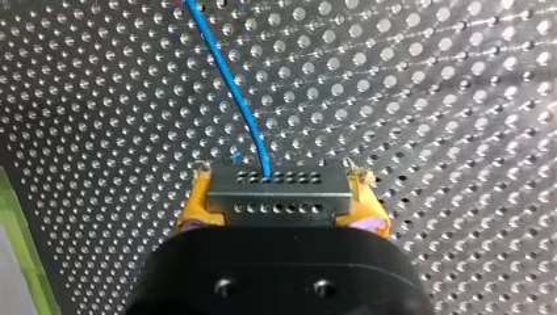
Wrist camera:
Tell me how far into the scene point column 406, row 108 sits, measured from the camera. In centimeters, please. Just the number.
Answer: 30.1
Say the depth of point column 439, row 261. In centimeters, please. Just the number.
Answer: 33.5
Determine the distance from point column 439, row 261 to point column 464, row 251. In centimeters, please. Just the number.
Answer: 2.2
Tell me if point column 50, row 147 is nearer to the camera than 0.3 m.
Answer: no
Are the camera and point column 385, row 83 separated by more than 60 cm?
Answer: no
